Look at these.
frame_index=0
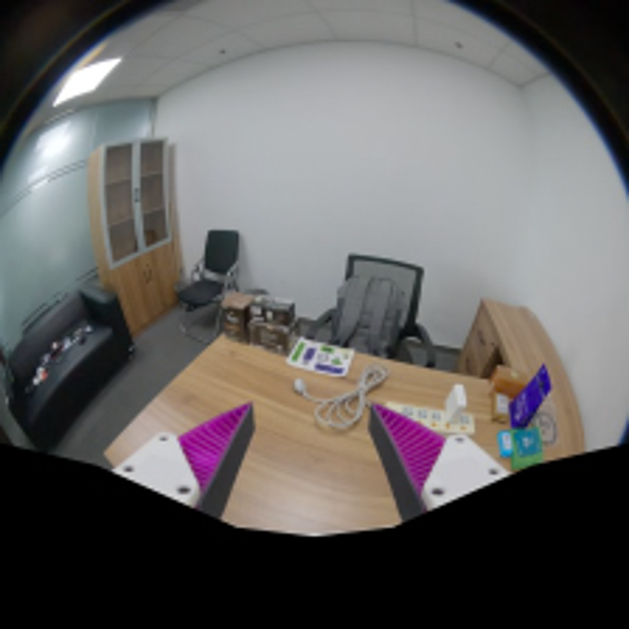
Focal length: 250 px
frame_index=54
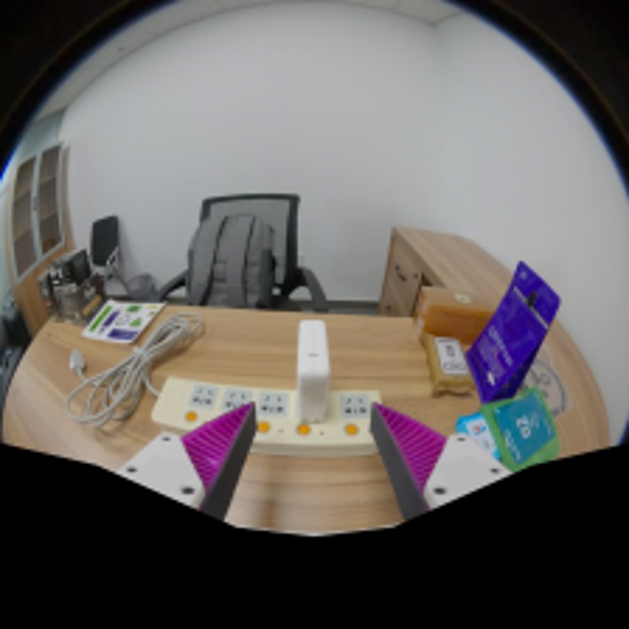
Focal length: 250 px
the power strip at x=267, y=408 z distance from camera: 25 cm
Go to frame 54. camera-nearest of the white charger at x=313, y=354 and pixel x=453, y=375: the white charger at x=313, y=354
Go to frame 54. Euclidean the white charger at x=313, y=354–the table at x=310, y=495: 15 cm
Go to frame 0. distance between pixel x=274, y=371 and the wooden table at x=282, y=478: 34 cm
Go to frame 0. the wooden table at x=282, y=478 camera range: 44 cm
